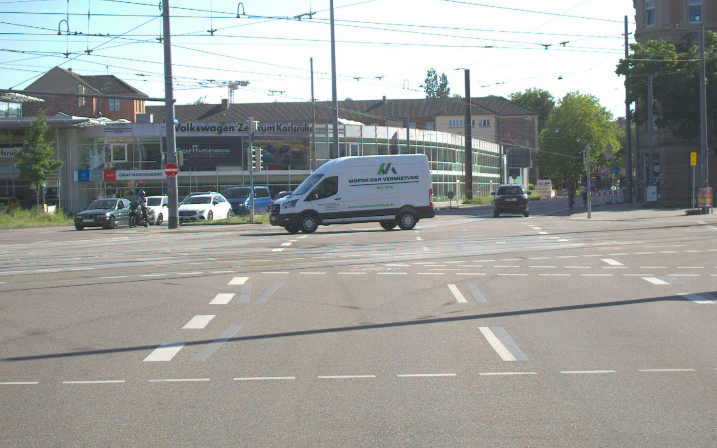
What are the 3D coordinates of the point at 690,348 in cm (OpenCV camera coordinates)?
(337, 126, 1351)

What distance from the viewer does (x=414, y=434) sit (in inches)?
338

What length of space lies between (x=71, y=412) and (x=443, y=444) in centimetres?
283

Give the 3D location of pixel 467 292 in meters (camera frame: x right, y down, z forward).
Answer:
(1.63, 1.01, 19.72)

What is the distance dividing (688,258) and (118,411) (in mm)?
19394

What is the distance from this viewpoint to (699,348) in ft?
44.2

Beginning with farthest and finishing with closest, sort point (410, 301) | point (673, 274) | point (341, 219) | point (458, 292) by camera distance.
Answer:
point (341, 219) > point (673, 274) > point (458, 292) > point (410, 301)

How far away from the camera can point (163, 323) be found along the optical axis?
624 inches

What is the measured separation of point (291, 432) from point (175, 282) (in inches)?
517

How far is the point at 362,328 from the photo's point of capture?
15260mm

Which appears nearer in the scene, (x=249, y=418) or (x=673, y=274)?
(x=249, y=418)

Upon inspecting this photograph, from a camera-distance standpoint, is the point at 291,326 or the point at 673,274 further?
the point at 673,274

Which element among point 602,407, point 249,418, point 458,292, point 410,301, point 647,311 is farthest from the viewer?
point 458,292

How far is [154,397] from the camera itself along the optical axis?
33.9ft

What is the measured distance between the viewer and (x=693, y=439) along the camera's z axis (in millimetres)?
8397

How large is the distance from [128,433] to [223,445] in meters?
0.81

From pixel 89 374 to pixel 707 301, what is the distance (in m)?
10.0

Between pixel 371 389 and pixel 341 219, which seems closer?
pixel 371 389

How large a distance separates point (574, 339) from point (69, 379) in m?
5.55

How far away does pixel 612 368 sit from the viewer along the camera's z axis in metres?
11.9

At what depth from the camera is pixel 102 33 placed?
37.1 m

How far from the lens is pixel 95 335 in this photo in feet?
47.9

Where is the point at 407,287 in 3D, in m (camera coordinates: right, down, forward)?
(0.76, 0.98, 20.57)
